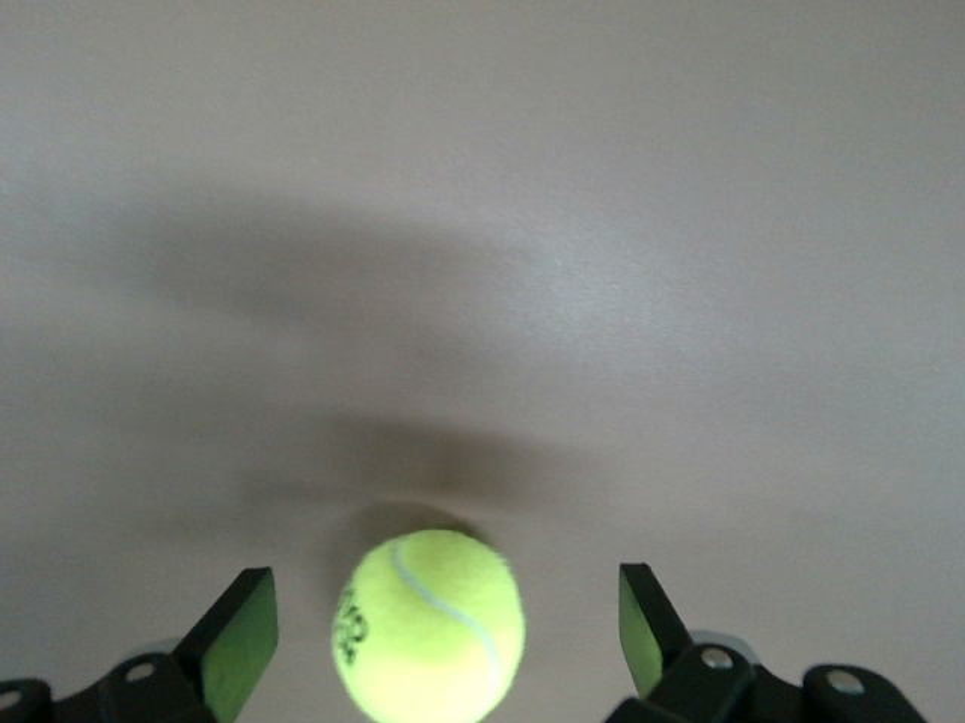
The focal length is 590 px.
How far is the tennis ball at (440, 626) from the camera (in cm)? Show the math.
True size ≈ 6.7 cm
Opposite edges: (333, 626), (523, 626)
Size in pixels = 523 - 333 = 190 px
Distance from the camera = focal length * true size / size in pixels = 590 * 6.7 / 190 = 20.8 cm
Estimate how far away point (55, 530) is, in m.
0.228
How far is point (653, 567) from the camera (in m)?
0.247
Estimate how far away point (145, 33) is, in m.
0.204
